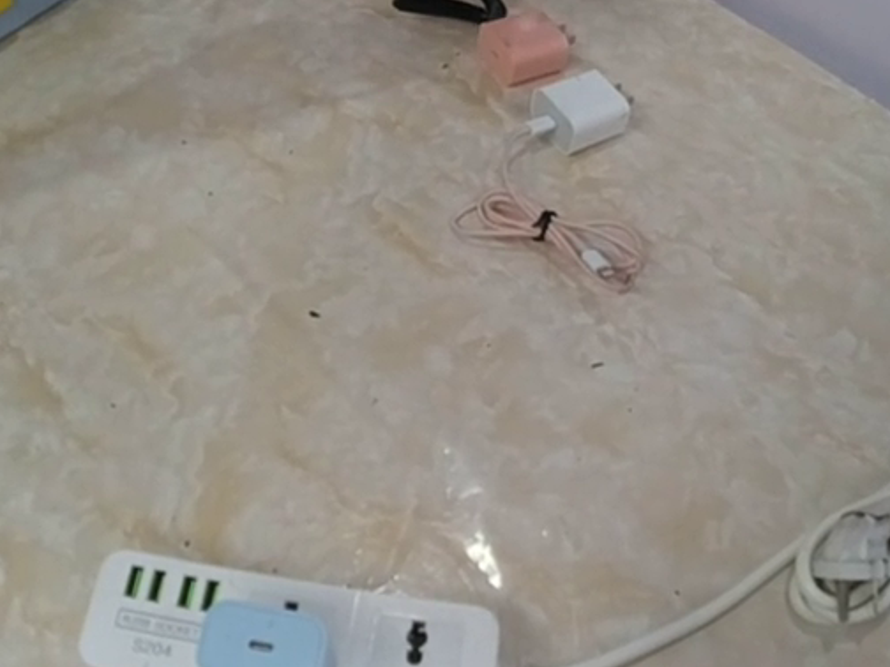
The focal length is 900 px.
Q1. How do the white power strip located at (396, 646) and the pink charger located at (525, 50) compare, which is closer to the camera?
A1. the white power strip

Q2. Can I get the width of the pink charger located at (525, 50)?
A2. 56 mm

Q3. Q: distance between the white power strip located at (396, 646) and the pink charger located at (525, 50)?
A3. 362 mm

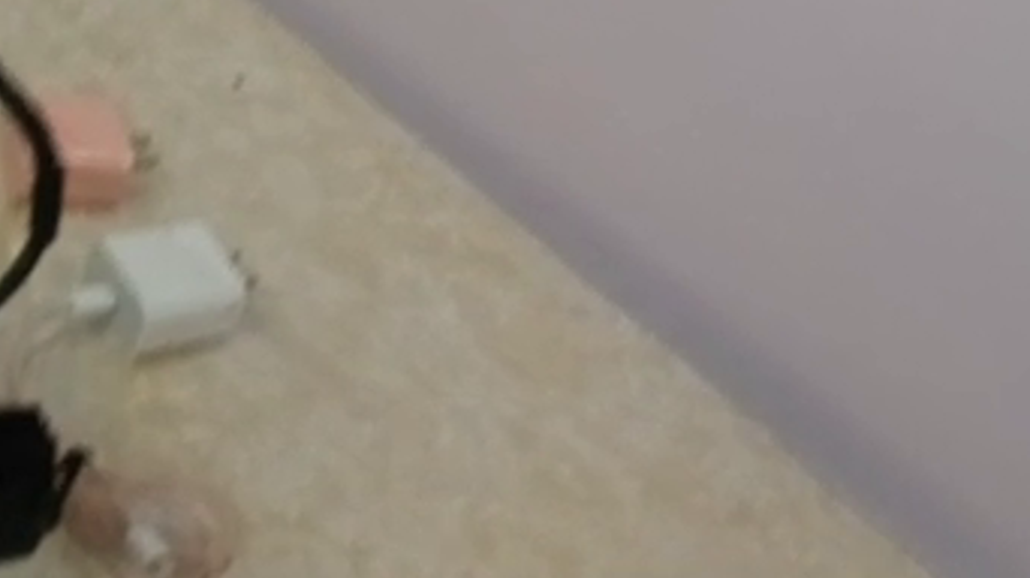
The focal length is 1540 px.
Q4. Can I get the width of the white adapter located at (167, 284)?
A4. 43 mm

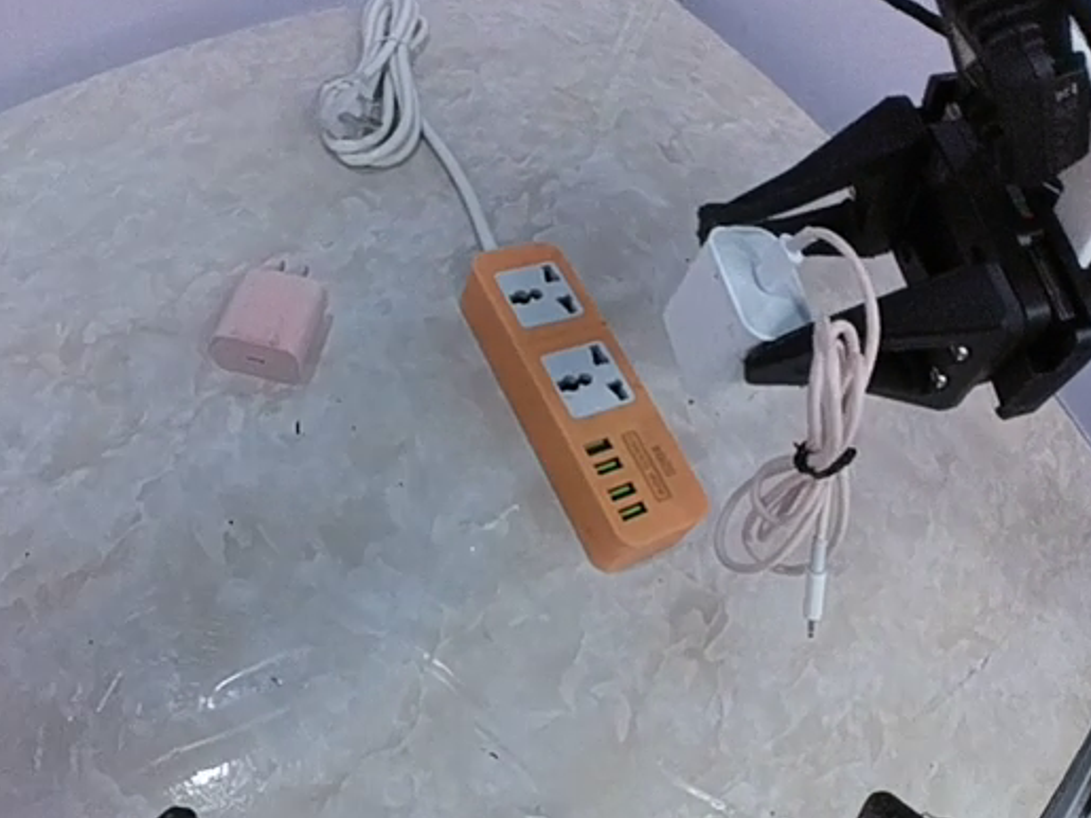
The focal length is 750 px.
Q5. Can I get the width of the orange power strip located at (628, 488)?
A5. 56 mm

